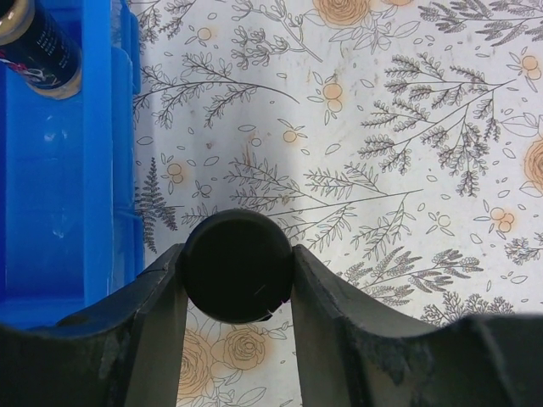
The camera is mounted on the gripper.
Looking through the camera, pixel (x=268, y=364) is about 232 mm away.
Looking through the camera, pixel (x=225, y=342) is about 230 mm away.
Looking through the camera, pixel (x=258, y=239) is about 132 mm away.
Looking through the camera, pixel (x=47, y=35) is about 176 mm away.
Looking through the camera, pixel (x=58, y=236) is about 220 mm away.
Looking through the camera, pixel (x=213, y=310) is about 128 mm away.
